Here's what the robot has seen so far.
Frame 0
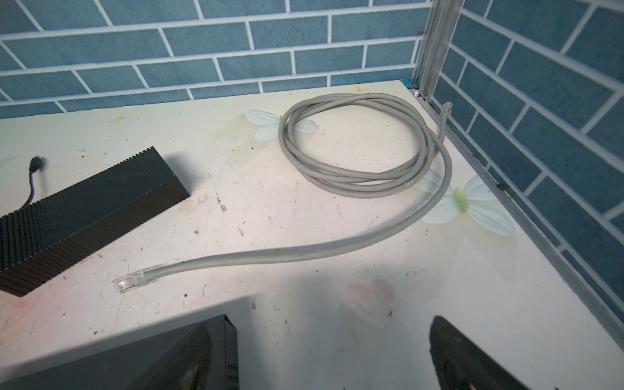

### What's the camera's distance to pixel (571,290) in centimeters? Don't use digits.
eighteen centimetres

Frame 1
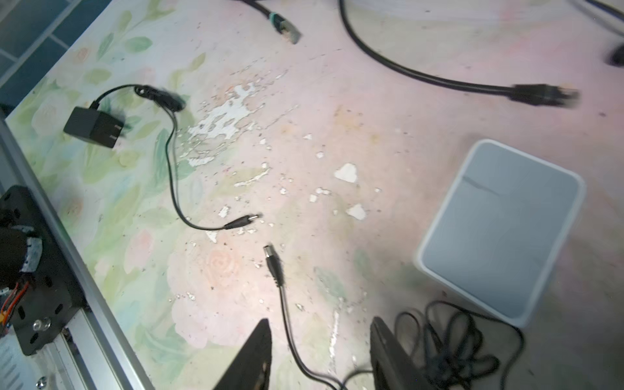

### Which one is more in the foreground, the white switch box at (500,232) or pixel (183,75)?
the white switch box at (500,232)

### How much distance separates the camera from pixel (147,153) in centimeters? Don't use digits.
twenty-six centimetres

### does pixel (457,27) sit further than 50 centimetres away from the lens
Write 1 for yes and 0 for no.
0

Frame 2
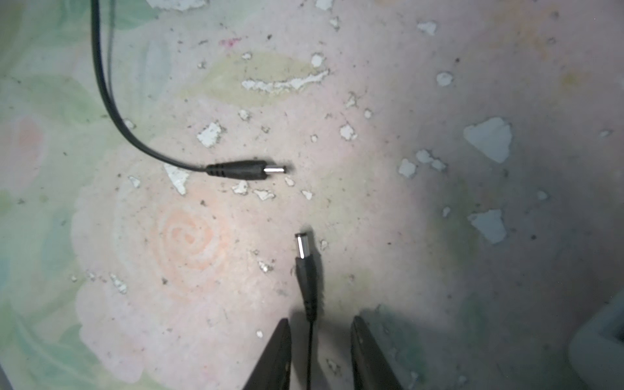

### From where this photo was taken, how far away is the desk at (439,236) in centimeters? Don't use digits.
ten centimetres

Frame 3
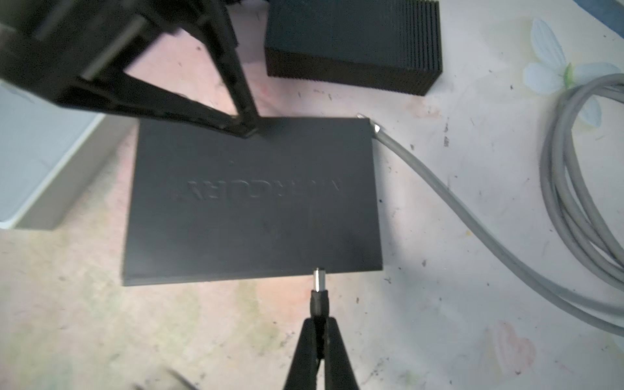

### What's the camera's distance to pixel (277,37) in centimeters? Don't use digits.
seventeen centimetres

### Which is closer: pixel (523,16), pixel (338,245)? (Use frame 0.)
pixel (338,245)

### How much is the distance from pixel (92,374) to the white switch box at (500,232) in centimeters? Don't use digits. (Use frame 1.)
thirty-seven centimetres

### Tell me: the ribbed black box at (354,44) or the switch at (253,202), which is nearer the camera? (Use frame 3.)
the switch

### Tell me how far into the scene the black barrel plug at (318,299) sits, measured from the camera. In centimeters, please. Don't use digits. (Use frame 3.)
ten centimetres

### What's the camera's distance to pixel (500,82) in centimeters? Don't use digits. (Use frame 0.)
twenty-nine centimetres

